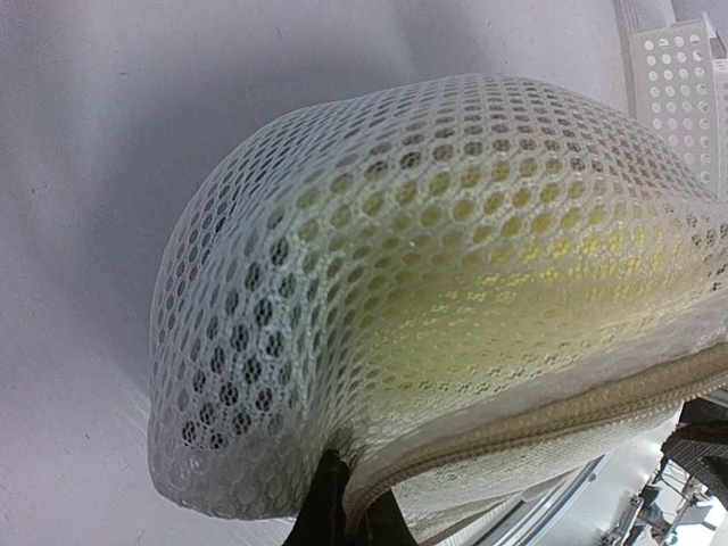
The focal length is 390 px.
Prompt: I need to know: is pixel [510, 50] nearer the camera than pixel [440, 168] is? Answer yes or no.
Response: no

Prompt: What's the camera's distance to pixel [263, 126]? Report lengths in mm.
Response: It's about 129 millimeters away.

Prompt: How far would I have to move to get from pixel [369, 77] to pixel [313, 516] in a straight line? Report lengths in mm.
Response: Estimated: 150 millimeters.

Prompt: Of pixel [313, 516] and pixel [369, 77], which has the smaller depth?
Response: The nearer one is pixel [313, 516].

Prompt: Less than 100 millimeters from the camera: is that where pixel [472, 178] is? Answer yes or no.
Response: yes

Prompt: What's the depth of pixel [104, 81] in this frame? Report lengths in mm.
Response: 99 millimeters from the camera.

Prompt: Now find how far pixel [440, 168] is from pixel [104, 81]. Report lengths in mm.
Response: About 112 millimeters apart.

